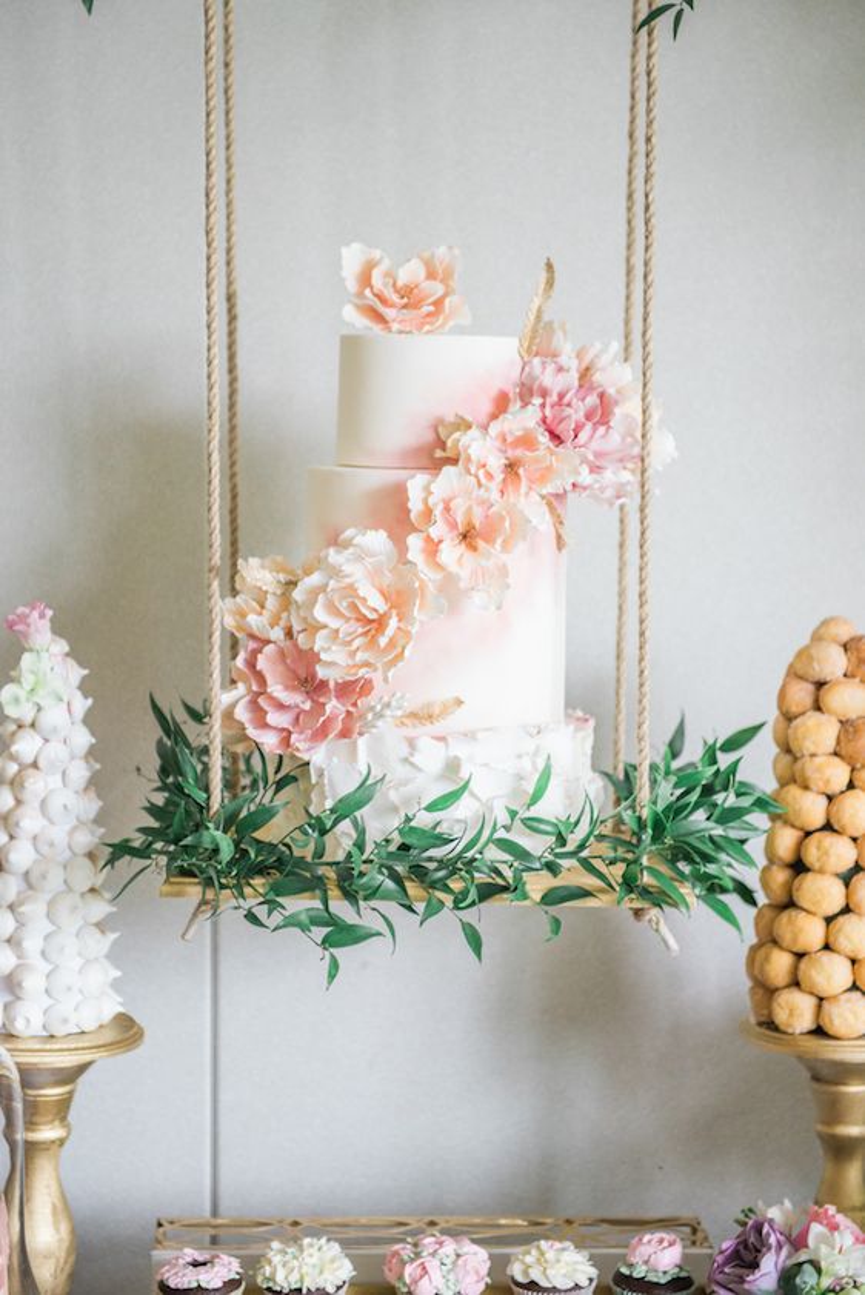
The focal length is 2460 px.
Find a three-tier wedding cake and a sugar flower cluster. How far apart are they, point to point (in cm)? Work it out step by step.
Three-tier wedding cake: at (439, 557), depth ≈ 197.6 cm
Sugar flower cluster: at (447, 511), depth ≈ 198.1 cm
Gap across the image ≈ 3.8 cm
Depth gap = 198.1 - 197.6 = 0.5 cm
Total distance = √(gap across the image² + depth gap²) = √(3.8² + 0.5²) = 3.8 cm
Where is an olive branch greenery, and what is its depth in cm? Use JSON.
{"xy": [437, 845], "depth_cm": 199.3}
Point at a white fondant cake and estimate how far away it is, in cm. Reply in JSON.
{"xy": [468, 631], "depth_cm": 202.3}
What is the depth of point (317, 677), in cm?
201.0
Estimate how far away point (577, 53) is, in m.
2.447
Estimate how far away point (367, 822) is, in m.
2.022
